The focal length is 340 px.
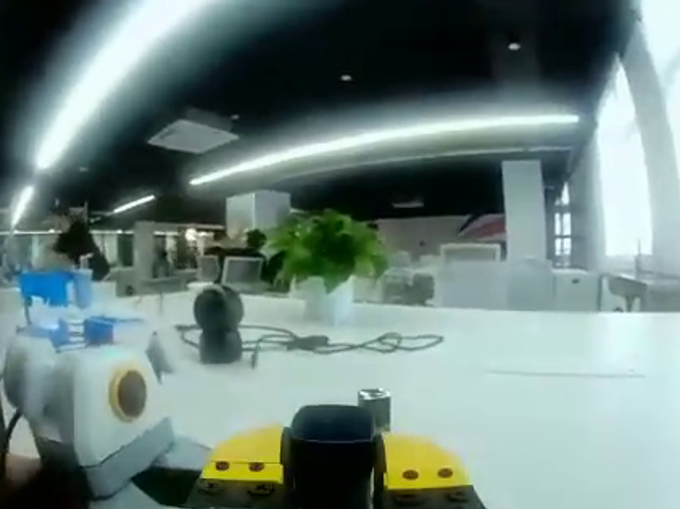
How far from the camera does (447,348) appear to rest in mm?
644

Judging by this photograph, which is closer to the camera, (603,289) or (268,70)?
(603,289)

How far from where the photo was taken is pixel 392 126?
3.749 m

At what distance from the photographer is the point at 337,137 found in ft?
13.183

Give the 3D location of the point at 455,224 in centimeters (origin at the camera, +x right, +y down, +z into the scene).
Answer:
(178.7, -47.4, 509.2)

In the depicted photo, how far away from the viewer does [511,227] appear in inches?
182.74

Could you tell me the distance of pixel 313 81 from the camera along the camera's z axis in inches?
115.62

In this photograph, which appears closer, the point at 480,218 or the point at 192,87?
the point at 192,87

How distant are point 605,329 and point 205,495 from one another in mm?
914

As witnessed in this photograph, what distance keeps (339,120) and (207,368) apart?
3655mm

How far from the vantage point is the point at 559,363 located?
1.571 feet

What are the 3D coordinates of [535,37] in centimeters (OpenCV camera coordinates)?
(158.4, -181.0, 204.1)

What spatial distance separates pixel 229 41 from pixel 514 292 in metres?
2.615

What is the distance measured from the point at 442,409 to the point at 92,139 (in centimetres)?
456.5

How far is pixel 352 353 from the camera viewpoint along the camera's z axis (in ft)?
2.087

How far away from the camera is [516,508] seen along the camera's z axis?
173 millimetres

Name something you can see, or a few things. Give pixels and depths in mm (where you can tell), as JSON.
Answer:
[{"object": "black cap", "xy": [332, 461], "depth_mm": 90}, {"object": "black cable", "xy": [316, 342]}, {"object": "potted plant", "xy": [324, 256], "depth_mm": 887}]
